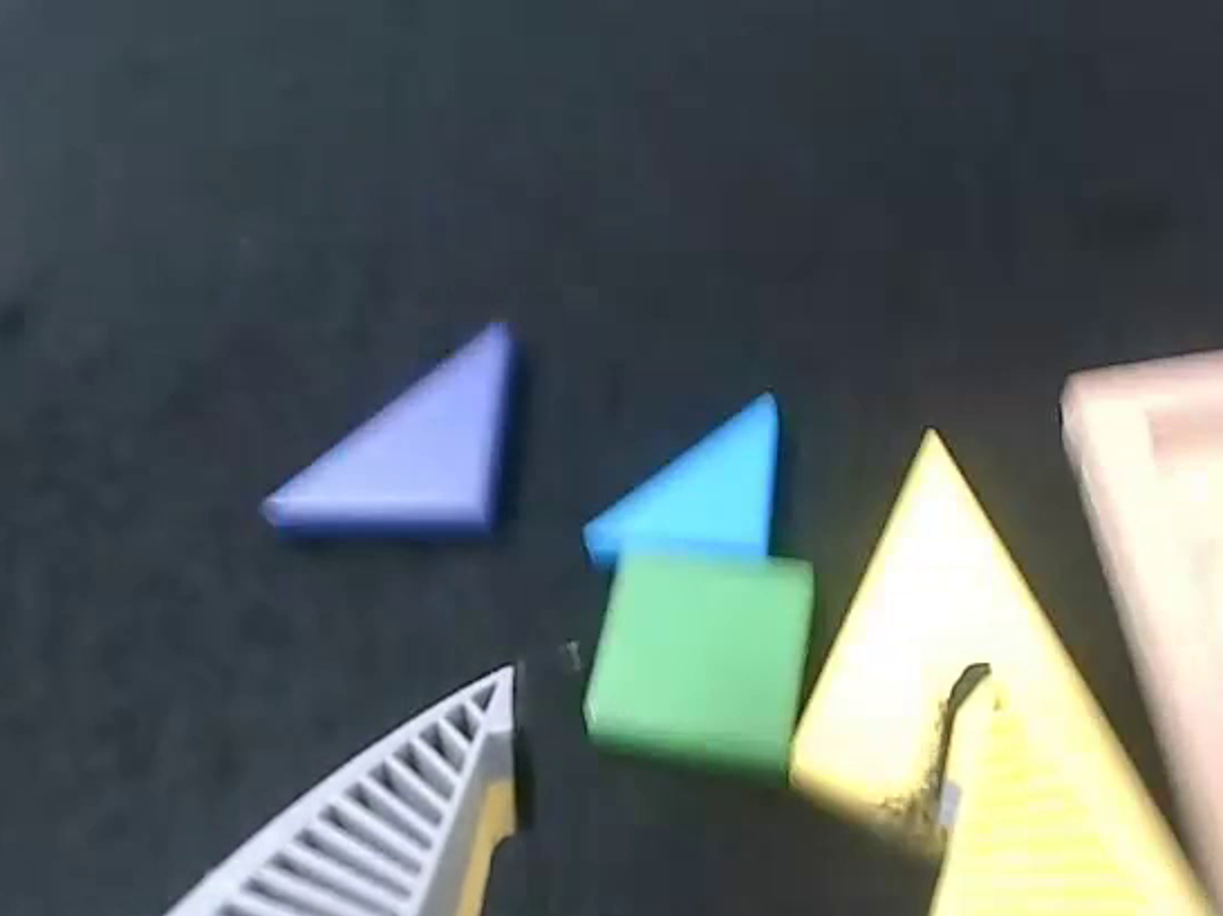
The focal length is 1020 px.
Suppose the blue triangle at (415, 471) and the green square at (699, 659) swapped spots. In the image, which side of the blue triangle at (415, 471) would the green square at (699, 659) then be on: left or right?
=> left
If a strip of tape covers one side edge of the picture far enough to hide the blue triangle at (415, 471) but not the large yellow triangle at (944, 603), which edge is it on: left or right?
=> left
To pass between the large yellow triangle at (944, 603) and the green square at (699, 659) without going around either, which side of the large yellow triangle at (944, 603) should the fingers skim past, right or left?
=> left
